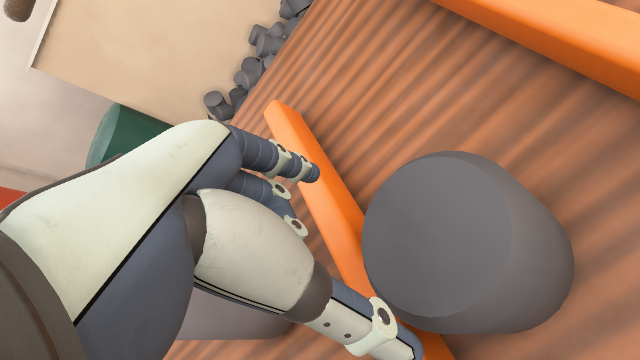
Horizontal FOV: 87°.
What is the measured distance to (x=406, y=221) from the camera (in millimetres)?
153

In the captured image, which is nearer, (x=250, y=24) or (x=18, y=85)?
(x=250, y=24)

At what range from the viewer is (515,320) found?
0.14m

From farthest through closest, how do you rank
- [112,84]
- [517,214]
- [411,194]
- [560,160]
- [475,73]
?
[112,84] > [475,73] > [560,160] > [411,194] > [517,214]

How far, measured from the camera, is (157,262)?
63 millimetres

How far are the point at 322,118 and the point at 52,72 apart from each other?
216.9 cm

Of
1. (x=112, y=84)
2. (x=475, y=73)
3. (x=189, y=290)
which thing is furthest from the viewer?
(x=112, y=84)

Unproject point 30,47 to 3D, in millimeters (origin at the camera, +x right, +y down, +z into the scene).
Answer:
(-2076, -950, 2432)

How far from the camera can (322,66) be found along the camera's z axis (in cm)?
38.0

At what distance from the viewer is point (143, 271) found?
0.06 m

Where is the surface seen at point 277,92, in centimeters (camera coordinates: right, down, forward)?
(-5.4, -11.2, 43.5)

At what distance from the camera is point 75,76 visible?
1.91 metres

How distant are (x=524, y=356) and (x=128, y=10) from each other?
221.4 centimetres

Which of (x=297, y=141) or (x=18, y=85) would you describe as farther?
(x=18, y=85)

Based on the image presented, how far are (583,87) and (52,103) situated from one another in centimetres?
345.4

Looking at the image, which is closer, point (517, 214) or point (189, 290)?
point (189, 290)

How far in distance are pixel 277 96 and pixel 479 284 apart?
358mm

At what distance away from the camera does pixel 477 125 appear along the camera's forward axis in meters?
0.23

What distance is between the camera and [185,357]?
399mm

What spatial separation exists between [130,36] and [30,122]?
5.211 ft

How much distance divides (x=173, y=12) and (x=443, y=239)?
2170mm

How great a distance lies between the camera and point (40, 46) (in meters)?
1.77

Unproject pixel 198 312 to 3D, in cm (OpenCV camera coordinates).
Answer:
(-8.1, 8.9, 22.7)
